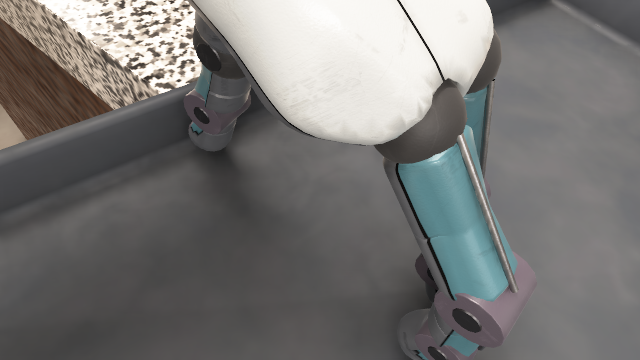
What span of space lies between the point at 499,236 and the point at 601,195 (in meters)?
0.172

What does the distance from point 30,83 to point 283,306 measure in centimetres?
81.4

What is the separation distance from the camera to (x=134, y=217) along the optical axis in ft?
0.712

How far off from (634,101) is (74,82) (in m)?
0.617

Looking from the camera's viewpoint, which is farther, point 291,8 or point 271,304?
point 271,304

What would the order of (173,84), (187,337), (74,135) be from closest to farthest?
(187,337) < (74,135) < (173,84)

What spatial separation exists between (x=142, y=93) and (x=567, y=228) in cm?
28.7

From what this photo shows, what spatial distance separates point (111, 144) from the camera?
0.218 m

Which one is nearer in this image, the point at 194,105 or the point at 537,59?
the point at 194,105

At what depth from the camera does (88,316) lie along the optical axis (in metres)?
0.186

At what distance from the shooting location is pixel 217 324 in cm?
18.7

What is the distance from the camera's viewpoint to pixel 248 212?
22.3 cm

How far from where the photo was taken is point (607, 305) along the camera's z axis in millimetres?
204

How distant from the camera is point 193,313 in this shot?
7.47 inches

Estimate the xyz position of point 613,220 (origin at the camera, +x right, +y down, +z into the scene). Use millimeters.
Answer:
(158, 22, 234)

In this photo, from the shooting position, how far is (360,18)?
86 mm

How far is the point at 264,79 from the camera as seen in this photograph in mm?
94

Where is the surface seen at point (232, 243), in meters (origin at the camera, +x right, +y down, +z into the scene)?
(-0.043, 0.031, 0.212)

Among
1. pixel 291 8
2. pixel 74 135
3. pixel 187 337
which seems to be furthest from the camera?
pixel 74 135

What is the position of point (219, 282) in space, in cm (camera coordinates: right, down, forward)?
(-4.6, 4.7, 19.9)

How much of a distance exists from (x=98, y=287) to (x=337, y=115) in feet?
0.515

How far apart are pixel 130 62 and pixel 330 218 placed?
19.5cm

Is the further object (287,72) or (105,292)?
(105,292)
